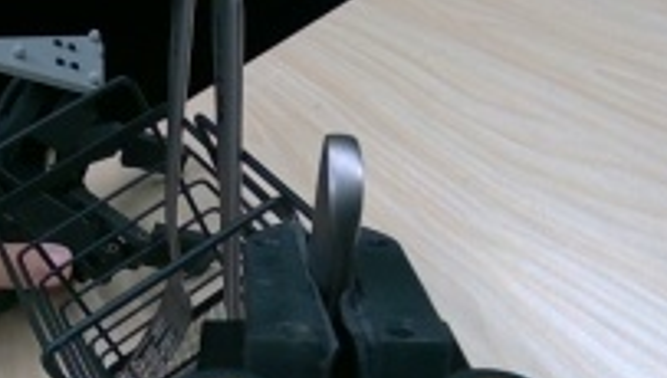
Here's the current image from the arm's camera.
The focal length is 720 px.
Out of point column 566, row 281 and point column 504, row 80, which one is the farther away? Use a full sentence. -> Looking at point column 566, row 281 and point column 504, row 80, the one further back is point column 504, row 80.
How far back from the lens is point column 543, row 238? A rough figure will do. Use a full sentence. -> Point column 543, row 238 sits 0.35 metres from the camera.
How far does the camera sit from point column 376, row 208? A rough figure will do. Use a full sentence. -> From the lens, point column 376, row 208 is about 0.39 metres away.
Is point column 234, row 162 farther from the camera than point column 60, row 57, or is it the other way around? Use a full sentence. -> Of point column 234, row 162 and point column 60, row 57, the more remote from the camera is point column 60, row 57.
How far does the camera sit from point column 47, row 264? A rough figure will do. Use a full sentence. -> The camera is separated from point column 47, row 264 by 0.33 metres.
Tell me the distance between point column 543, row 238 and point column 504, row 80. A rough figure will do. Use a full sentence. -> Point column 543, row 238 and point column 504, row 80 sit about 0.13 metres from each other.
